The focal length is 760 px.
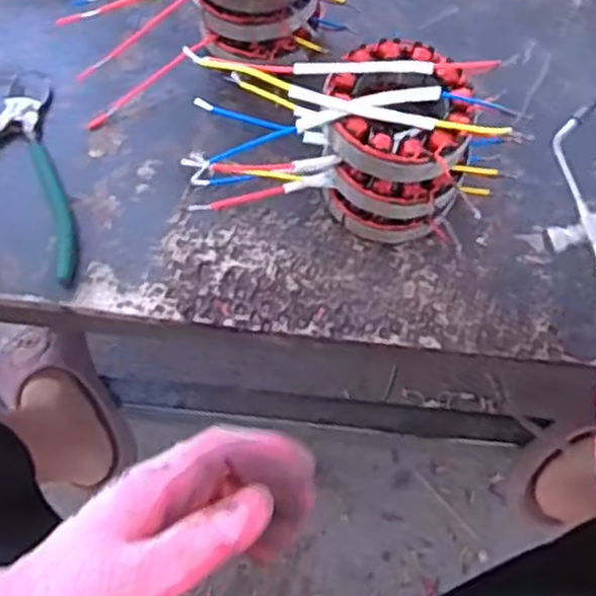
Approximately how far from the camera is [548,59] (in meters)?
0.55

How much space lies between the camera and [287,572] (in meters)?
0.97

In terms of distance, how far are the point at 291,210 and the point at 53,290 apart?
0.16 metres

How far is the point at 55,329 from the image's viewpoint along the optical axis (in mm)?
810

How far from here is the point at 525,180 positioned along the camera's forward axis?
0.52 m

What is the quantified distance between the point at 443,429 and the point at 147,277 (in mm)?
482

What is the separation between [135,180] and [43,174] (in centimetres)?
6.0

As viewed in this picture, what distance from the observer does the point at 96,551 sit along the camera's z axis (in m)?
0.34

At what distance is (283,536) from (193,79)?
0.30 m

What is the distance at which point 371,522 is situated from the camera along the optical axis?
1.00m

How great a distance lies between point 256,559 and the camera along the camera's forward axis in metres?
0.97

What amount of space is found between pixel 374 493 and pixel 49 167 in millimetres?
654

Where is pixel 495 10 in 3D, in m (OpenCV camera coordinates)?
(0.155, -0.226, 0.564)

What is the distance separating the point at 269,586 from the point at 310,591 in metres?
0.05

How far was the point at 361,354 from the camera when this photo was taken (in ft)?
3.36

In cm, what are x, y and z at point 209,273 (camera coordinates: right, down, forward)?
(-5.5, -1.9, 48.7)

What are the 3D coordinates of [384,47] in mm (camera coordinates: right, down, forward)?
(52, -150, 434)

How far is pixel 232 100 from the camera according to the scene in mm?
523
